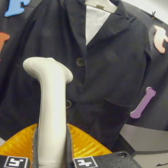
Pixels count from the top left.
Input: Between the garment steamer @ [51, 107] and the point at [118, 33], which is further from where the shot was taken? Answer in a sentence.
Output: The point at [118, 33] is deeper.
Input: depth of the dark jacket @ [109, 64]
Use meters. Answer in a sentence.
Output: The camera is 0.317 metres from the dark jacket @ [109, 64].
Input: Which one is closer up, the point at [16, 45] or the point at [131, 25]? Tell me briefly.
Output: the point at [16, 45]
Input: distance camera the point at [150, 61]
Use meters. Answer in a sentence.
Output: It's roughly 0.368 metres from the lens.
